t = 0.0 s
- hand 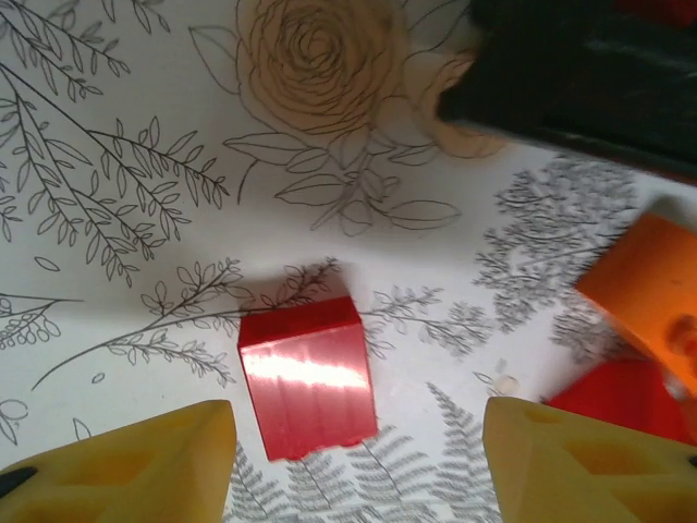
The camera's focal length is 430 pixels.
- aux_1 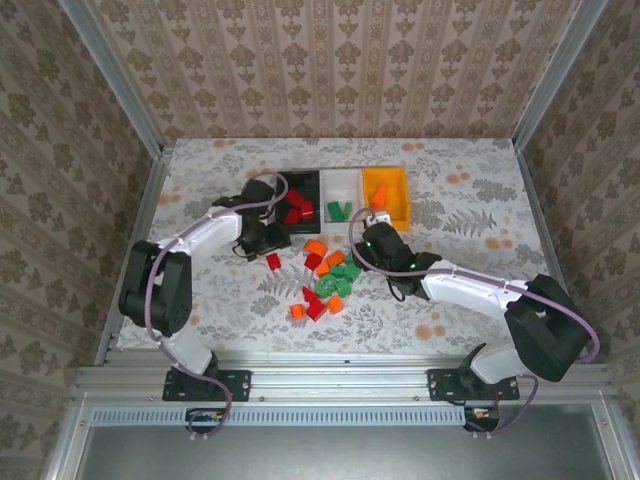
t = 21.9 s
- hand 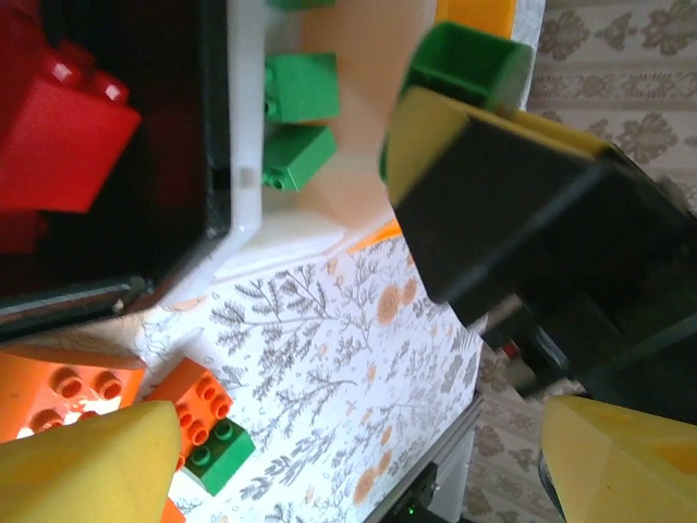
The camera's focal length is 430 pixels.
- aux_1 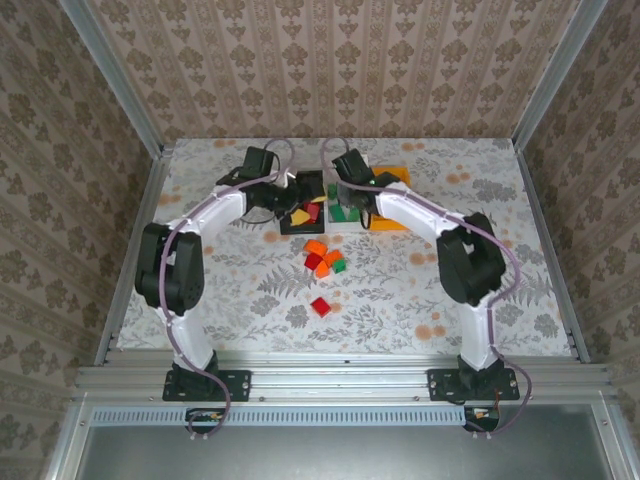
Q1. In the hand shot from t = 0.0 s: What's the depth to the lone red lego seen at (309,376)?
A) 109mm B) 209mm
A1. A

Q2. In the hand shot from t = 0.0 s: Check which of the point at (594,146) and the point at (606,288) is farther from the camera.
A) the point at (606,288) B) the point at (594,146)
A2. A

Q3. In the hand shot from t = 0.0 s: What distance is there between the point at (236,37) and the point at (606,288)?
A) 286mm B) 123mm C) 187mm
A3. B

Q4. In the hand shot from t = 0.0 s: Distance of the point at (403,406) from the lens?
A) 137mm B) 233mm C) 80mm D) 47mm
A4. A

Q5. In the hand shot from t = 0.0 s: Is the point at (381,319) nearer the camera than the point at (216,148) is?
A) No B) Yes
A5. A

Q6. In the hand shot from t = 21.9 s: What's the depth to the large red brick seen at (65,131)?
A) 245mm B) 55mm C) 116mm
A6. C

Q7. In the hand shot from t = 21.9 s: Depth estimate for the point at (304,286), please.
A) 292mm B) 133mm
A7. A

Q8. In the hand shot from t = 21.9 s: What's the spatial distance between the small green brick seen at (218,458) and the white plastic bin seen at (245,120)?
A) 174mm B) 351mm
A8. A

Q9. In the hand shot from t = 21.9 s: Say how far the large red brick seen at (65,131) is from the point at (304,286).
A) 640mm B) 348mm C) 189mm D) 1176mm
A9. C

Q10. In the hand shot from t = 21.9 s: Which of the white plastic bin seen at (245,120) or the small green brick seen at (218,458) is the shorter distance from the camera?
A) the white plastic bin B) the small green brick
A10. A

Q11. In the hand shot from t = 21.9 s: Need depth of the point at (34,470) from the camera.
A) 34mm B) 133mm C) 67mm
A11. C

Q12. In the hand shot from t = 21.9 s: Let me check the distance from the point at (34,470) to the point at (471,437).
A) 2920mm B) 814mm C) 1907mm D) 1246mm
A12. B

